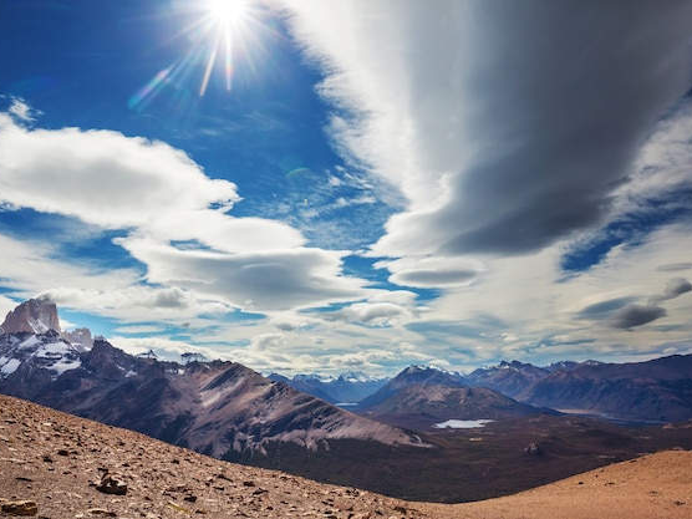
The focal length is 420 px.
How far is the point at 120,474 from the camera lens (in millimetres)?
15604

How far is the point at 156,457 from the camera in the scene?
68.6 feet

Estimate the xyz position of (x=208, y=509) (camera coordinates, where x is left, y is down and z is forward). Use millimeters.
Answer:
(5021, 9070, 14945)

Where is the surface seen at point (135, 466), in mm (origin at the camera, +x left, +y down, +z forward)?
(9111, 8878, 17597)

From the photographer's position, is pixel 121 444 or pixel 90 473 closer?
pixel 90 473

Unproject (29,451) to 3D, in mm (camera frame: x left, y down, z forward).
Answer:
(12011, 7240, 15320)

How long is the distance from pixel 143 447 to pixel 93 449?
480cm

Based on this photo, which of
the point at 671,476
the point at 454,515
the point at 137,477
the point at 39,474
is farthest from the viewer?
the point at 671,476

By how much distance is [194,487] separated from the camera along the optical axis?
1732cm

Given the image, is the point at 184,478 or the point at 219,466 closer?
the point at 184,478

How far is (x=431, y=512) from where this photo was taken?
25.3m

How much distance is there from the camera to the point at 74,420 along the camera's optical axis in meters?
25.6

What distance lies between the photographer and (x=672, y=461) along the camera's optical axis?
45.1m

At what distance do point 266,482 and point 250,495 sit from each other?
13.1 ft

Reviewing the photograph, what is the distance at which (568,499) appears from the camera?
116 ft

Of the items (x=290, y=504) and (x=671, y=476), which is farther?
(x=671, y=476)

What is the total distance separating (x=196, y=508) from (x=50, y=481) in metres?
4.82

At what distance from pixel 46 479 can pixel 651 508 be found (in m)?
37.1

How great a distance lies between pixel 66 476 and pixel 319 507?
1048 centimetres

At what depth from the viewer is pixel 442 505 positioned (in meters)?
30.4

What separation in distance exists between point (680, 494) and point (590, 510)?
32.8ft

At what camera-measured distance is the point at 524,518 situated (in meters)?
27.7

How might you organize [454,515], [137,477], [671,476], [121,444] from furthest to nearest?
1. [671,476]
2. [454,515]
3. [121,444]
4. [137,477]
